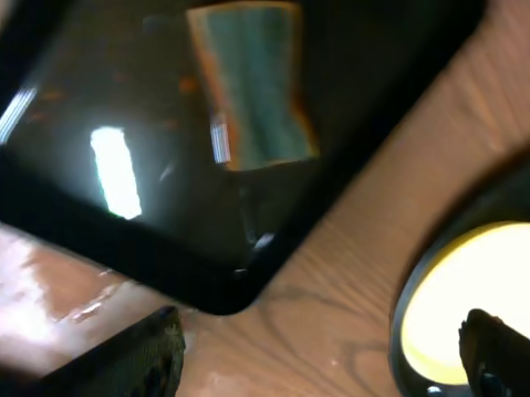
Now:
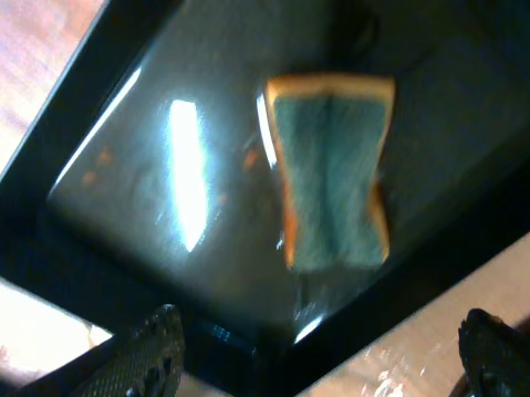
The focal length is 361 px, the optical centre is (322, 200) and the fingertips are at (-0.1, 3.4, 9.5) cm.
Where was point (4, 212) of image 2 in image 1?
out of view
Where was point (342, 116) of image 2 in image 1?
[255, 25]
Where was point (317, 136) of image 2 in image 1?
[236, 46]
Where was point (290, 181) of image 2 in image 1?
[221, 90]
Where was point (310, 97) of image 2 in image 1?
[225, 12]
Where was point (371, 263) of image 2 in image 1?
[301, 156]
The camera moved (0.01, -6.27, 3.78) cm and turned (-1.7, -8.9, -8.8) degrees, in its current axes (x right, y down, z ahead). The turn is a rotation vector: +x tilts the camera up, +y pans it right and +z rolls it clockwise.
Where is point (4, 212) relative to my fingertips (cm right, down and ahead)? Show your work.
Match in image 1: out of view, so can't triangulate
Estimated depth ≈ 16.5 cm
Right of the camera ≈ -14.7 cm
Down from the camera ≈ 0.6 cm
From the fingertips = (right, down, depth) - fingertips = (-14.7, 0.6, 16.5) - (-0.1, 3.4, 9.5) = (-14.6, -2.8, 7.0) cm
Would closing now pinch that exact spot? no
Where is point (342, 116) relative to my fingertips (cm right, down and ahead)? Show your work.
Match in image 1: (255, 25)
Lens distortion: small
Corrected for the turn = (255, 25) rotated by (1.7, 8.9, 8.8) degrees = (339, 10)
Parallax in y = 10 - 116 = -106 px
Pixels from centre = 10 - 200 = -190 px
Depth = (focal length × move down - pixels from centre × move ahead) / parallax = (361 × (-6.27) - (-190) × 3.78) / (-106) = (-2263.47 - (-718.2)) / (-106) = -1545.27 / (-106) = 14.6 cm
Right of the camera = (x - centre x) × depth / focal length = (342 - 322) × 14.6 / 361 = 0.8 cm
Down from the camera = (y - centre y) × depth / focal length = (116 - 200) × 14.6 / 361 = -3.4 cm
From the fingertips = (right, down, depth) - fingertips = (0.8, -3.4, 14.6) - (-0.1, 3.4, 9.5) = (0.9, -6.8, 5.1) cm
Would closing now pinch that exact spot? no
